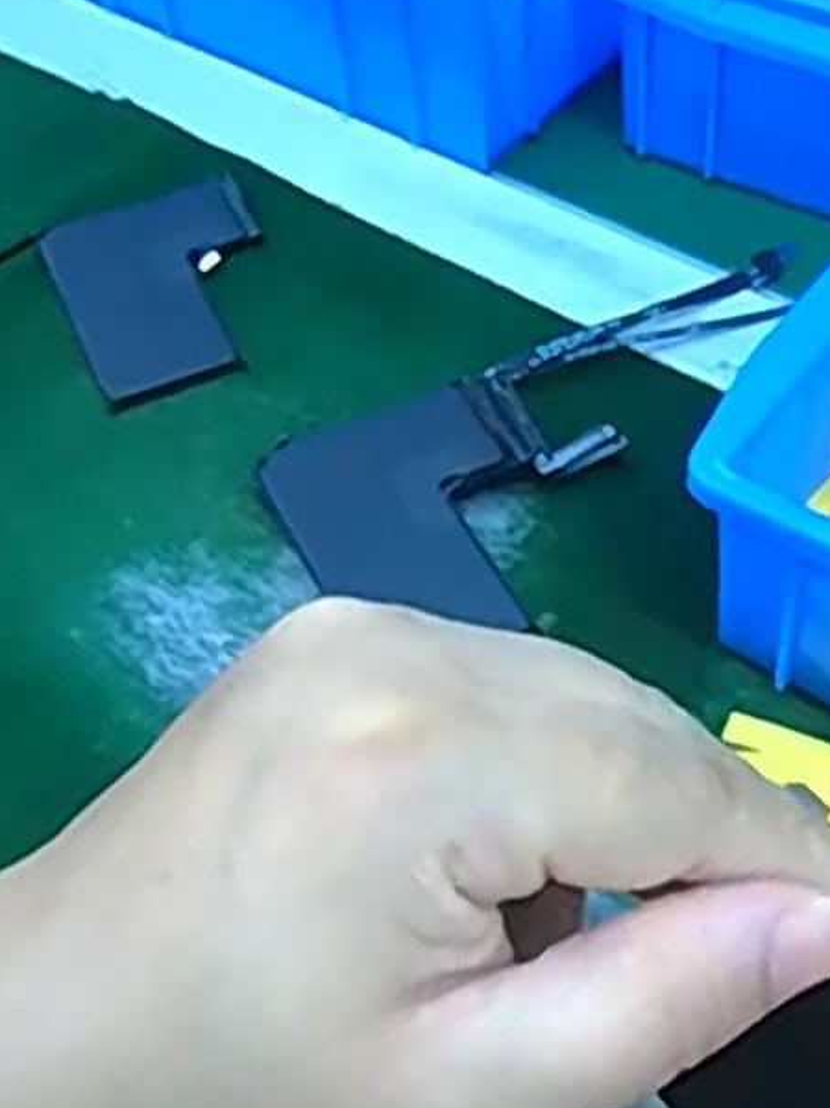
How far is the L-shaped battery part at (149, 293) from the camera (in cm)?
40.3
